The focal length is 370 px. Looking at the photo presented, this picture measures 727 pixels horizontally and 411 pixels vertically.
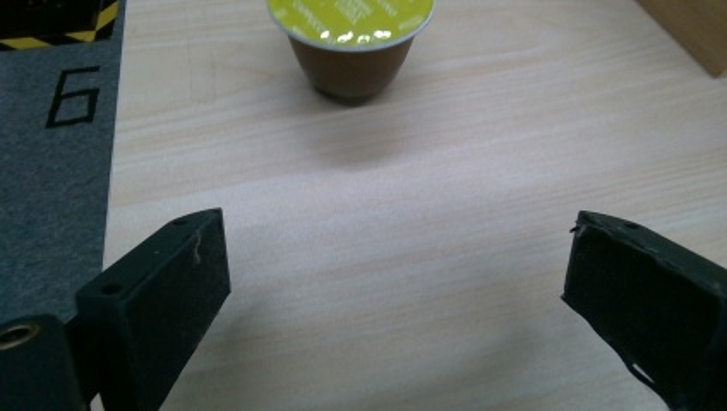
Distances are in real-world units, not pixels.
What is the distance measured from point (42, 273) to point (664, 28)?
98.8 centimetres

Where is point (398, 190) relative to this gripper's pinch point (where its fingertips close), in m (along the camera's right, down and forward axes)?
(0.002, -0.013, 0.014)

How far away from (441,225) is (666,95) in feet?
0.38

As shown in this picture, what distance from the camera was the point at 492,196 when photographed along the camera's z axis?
127 millimetres

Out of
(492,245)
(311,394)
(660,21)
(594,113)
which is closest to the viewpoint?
(311,394)

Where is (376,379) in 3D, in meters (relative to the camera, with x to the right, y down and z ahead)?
(0.003, 0.047, 0.100)

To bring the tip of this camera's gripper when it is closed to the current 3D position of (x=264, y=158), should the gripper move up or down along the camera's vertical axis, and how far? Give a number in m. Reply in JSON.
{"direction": "up", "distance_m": 0.024}

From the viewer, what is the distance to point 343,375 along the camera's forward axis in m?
0.10

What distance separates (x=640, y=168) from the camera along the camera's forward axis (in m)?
0.13

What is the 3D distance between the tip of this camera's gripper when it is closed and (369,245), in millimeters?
10

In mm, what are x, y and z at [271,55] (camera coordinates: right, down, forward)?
(-39, -64, 158)

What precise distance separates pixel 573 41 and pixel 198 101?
16.3 centimetres

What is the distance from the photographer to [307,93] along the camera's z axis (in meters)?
0.15

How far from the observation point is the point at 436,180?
0.426 ft

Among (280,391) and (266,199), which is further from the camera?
(266,199)

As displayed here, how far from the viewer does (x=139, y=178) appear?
0.420ft

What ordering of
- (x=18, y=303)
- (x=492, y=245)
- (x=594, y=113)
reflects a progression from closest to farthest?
(x=492, y=245) < (x=594, y=113) < (x=18, y=303)

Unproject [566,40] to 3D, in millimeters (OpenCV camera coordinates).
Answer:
(91, -75, 166)

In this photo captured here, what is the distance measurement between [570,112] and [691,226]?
0.06m

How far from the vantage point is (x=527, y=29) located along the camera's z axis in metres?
0.17

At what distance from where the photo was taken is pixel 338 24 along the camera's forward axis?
11.3 cm

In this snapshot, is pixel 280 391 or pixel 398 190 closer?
pixel 280 391

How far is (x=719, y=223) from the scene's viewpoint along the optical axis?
0.12m

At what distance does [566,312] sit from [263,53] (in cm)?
15.0

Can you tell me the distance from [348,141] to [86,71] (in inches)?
47.38

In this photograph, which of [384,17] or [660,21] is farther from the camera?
[660,21]

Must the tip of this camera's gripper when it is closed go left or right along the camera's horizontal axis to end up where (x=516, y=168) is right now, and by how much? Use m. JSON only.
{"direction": "right", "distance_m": 0.045}
